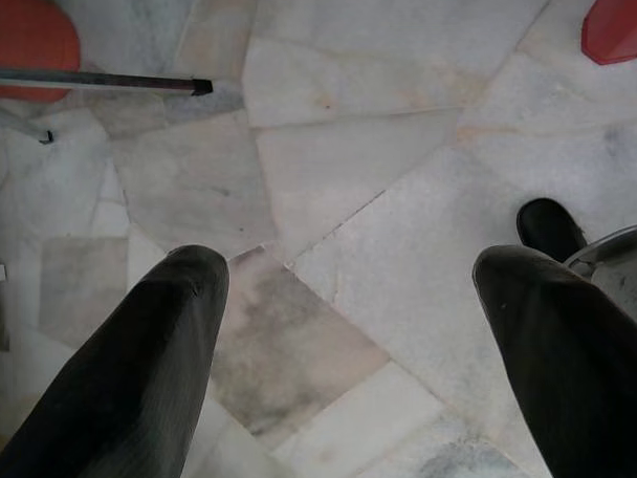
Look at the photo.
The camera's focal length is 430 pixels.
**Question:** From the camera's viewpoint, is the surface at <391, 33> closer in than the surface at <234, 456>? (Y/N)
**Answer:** Y

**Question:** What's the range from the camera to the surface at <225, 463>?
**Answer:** 0.813 m

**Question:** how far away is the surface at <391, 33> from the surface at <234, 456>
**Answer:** 0.795 m

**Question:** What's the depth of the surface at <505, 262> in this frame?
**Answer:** 0.091 m

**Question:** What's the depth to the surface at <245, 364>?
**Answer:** 0.769 m

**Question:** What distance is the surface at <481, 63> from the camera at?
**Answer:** 0.583 m

